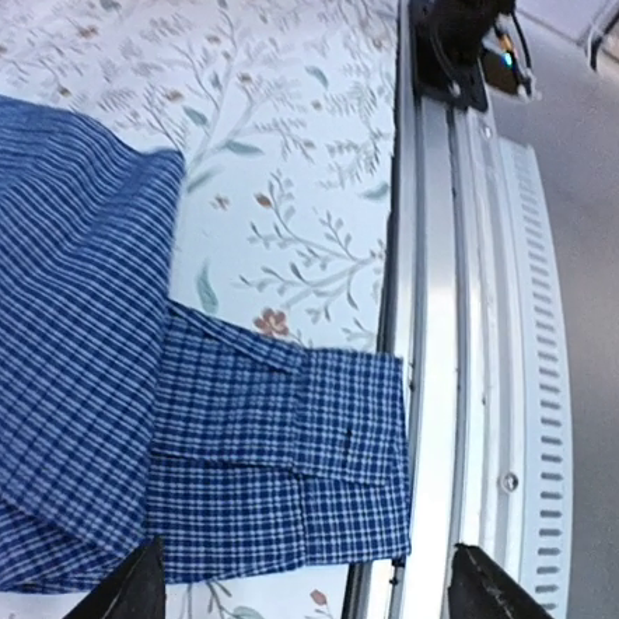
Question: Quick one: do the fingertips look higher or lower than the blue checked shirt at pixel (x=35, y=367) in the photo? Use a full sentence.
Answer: In the photo, the fingertips appear lower than the blue checked shirt at pixel (x=35, y=367).

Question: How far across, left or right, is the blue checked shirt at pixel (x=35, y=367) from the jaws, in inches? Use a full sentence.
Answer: The lateral shift required before the jaws line up with the blue checked shirt at pixel (x=35, y=367) is 4.8 in to the left.

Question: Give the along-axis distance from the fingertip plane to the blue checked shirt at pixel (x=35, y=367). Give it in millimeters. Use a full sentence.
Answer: The blue checked shirt at pixel (x=35, y=367) lies ahead of the gripper tips, along the gripper axis, by 100 mm.

